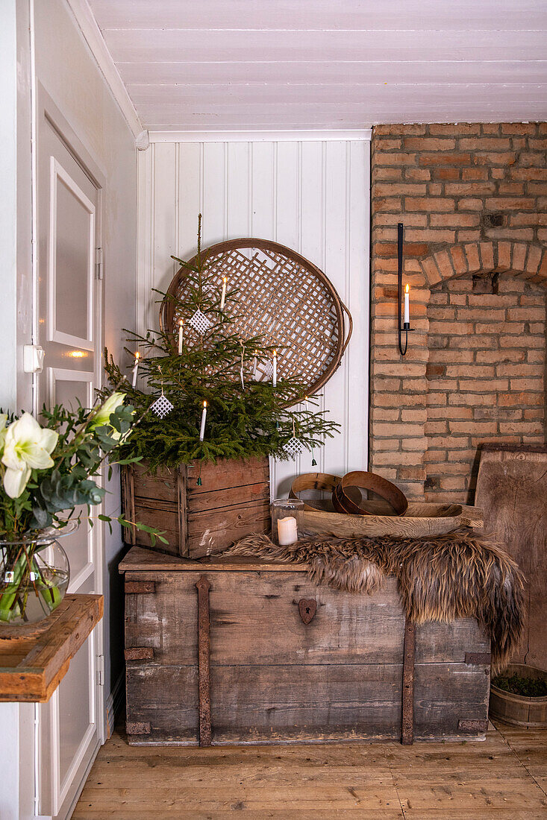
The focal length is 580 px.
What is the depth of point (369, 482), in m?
2.57
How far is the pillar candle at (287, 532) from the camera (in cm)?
224.4
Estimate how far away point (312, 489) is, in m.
2.65
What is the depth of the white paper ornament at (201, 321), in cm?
227.9
